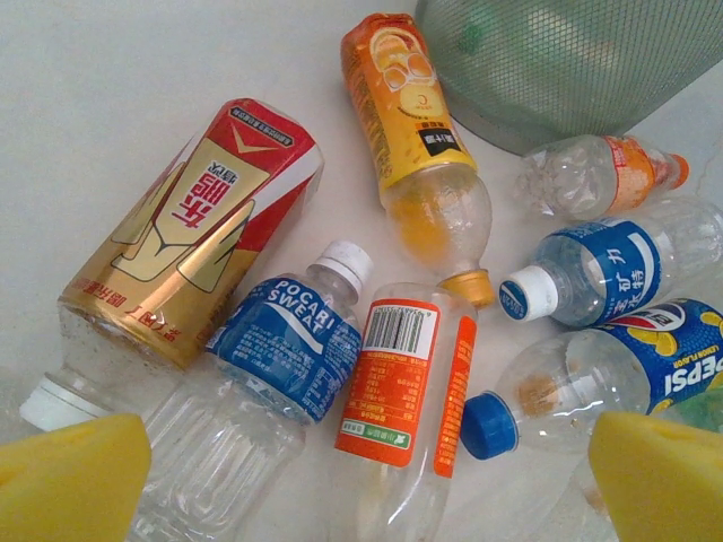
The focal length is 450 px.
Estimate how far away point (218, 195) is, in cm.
21.1
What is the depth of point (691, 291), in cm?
33.9
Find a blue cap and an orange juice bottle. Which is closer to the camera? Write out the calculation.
Blue cap: at (488, 434), depth ~ 21.8 cm
Orange juice bottle: at (435, 198), depth ~ 25.8 cm
Comparison: 21.8 < 25.8
Closer: blue cap
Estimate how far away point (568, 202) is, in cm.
30.1
